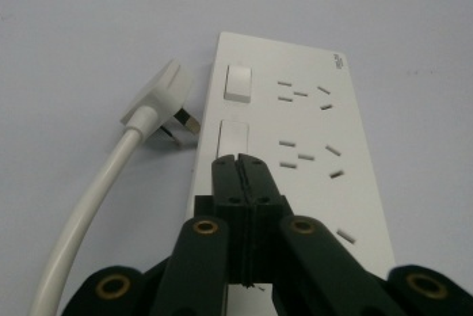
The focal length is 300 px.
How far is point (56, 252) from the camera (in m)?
0.085
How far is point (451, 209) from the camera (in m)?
0.164
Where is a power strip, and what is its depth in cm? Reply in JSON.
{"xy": [282, 113], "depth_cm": 15.5}
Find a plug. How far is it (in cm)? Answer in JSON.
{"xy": [156, 103], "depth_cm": 13.7}
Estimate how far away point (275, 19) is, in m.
0.253
